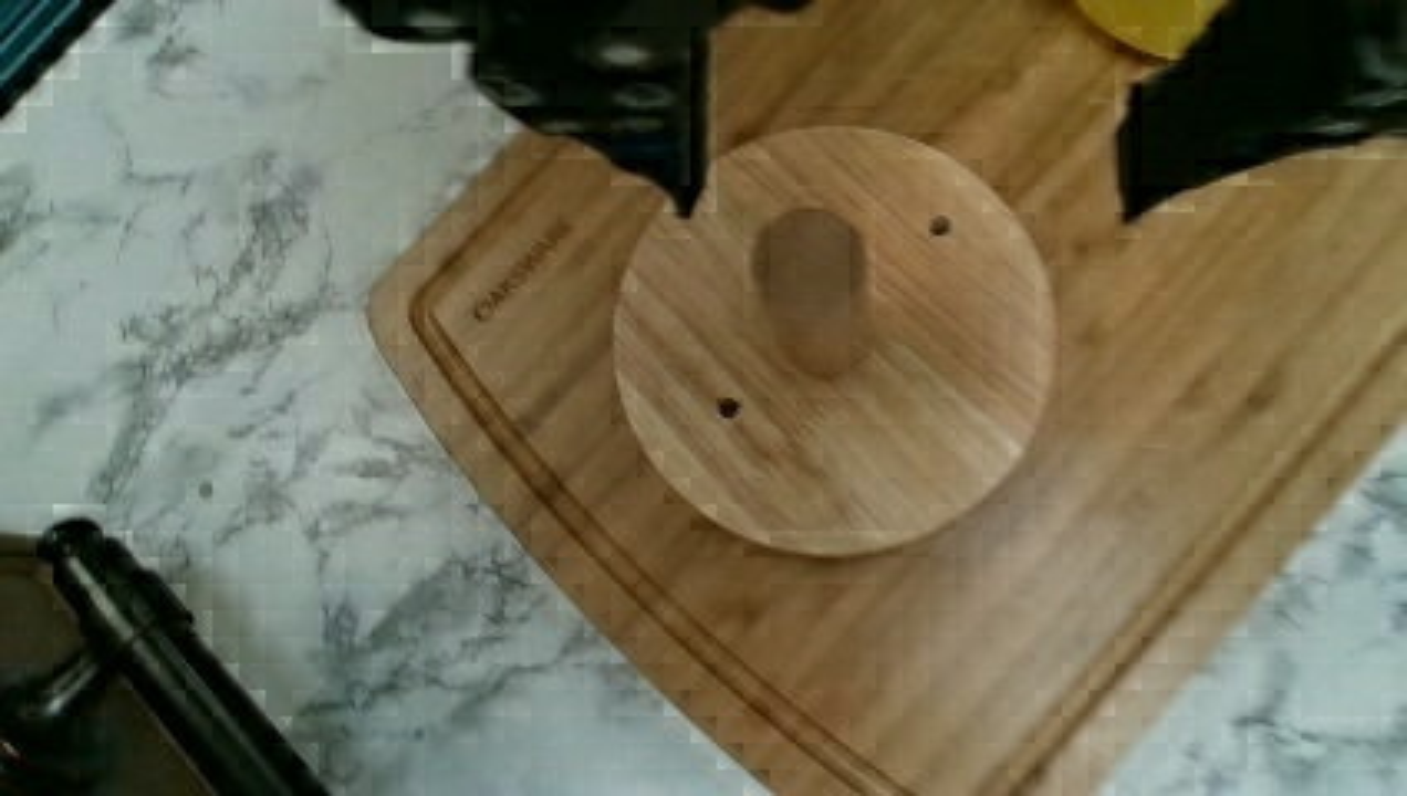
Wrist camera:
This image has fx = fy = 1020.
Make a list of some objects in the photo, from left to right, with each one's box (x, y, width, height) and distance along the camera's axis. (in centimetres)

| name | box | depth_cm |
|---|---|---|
| wooden cutting board | [372, 0, 1035, 796] | 33.4 |
| round wooden lid | [614, 126, 441, 431] | 32.0 |

